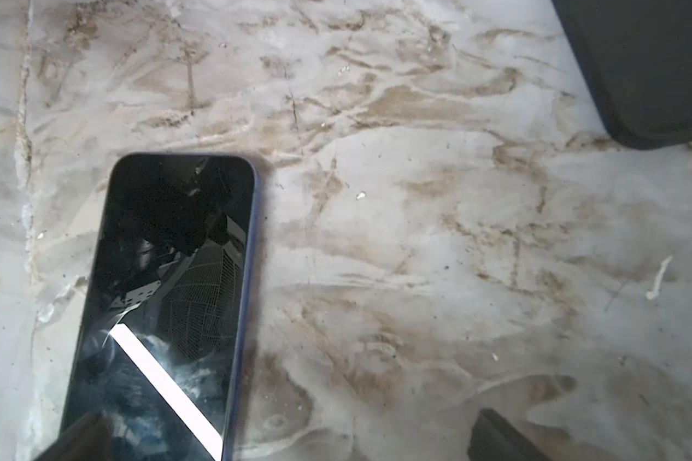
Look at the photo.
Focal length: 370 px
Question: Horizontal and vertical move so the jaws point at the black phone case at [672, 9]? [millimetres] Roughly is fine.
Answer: 162 mm right, then 92 mm up

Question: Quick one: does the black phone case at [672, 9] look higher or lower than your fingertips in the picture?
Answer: higher

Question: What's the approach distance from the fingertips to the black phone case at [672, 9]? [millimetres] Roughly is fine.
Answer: 112 mm

